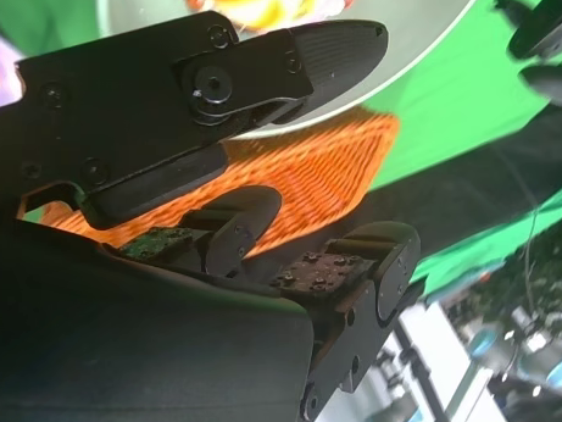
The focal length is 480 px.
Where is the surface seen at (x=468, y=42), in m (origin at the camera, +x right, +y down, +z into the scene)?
(0.195, -0.175, 0.473)

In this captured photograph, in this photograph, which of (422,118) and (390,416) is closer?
(422,118)

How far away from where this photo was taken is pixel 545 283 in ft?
12.913

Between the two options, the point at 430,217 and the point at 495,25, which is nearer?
the point at 495,25

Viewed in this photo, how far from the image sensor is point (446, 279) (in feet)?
4.961

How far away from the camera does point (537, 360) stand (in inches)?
45.45

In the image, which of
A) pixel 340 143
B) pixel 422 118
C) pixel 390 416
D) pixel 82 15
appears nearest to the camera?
pixel 82 15

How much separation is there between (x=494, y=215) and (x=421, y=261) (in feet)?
0.699

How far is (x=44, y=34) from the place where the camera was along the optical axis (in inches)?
10.83

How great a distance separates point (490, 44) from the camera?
1.626 feet

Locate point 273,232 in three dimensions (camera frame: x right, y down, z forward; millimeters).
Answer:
(-7, 22, 491)

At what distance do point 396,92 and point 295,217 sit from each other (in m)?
0.174

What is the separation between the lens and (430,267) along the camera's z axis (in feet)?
3.640

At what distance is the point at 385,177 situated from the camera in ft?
2.338

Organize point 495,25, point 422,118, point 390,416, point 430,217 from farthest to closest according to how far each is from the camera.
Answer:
point 390,416 > point 430,217 > point 422,118 > point 495,25

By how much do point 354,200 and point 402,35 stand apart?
22.5cm

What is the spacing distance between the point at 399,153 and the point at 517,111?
22.9 cm

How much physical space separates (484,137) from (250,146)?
1.827 ft

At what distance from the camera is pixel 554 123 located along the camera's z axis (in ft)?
3.709

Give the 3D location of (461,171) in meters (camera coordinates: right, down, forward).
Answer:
(0.419, -0.092, 1.070)

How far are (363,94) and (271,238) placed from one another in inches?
8.82

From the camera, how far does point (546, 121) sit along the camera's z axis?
3.721 feet

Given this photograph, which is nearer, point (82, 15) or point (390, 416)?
point (82, 15)
